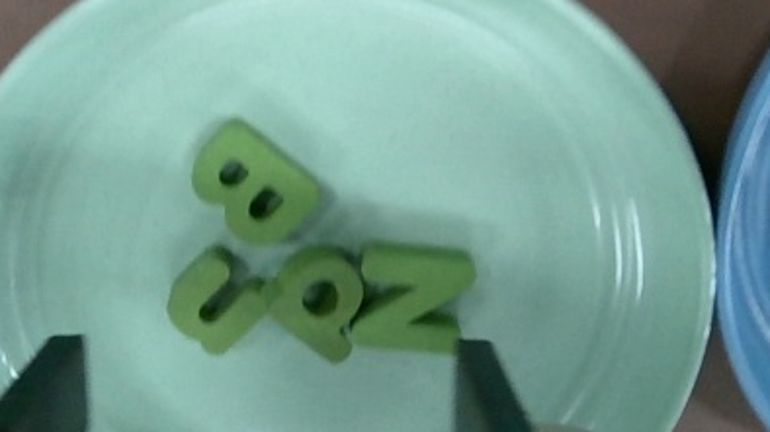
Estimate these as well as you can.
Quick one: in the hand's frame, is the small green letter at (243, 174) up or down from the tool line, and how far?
Up by 1.6in

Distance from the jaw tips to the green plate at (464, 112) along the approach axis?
1.6in

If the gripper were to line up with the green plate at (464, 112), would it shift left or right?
Right

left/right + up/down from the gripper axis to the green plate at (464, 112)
Right by 1.9in, up by 2.3in

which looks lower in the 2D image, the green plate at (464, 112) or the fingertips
The fingertips

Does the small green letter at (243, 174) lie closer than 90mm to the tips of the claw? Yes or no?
Yes

